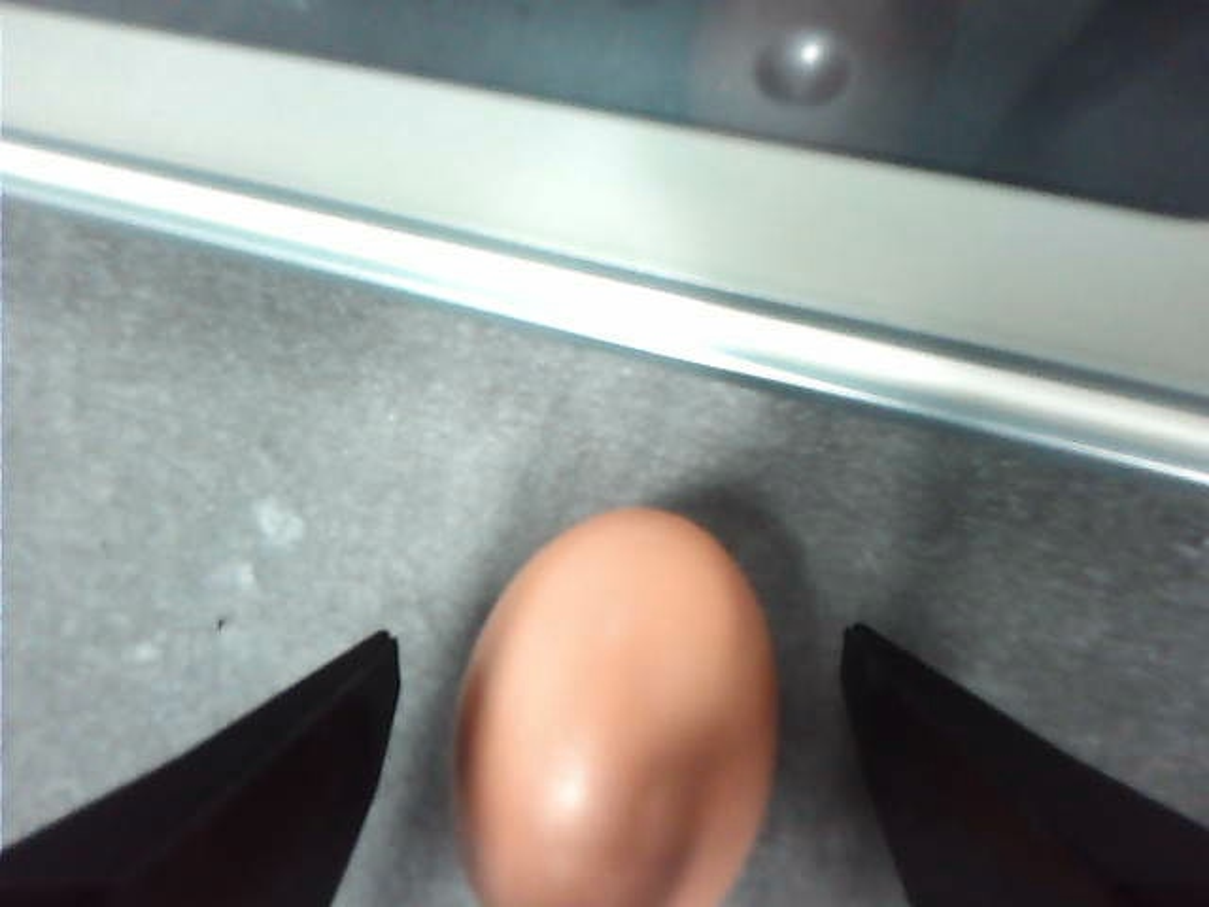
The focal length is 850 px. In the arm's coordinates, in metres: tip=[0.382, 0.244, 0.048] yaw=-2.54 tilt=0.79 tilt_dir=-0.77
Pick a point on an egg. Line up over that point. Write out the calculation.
Egg: at (616, 709)
Going straight down, the gripper lands at: (626, 655)
Gap right in the picture ≈ 0.001 m
Gap up in the picture ≈ -0.009 m
Picture right, in the arm's axes = (cos(yaw), sin(yaw)) = (cos(-2.54), sin(-2.54)) = (-0.824, -0.566)
Picture up, in the arm's axes = (-sin(yaw), cos(yaw)) = (0.566, -0.824)
Move = gap right * picture right + gap up * picture up = 0.001 * (-0.824, -0.566) + (-0.009) * (0.566, -0.824) = (-0.006, 0.007) m
New position = tip + move = (0.382, 0.244) + (-0.006, 0.007) = (0.376, 0.251) m
Distance to move = sqrt((-0.006)^2 + 0.007^2) = 0.009 m
Lined up before moving (within 0.02 m)? 0.009 < 0.02, so yes
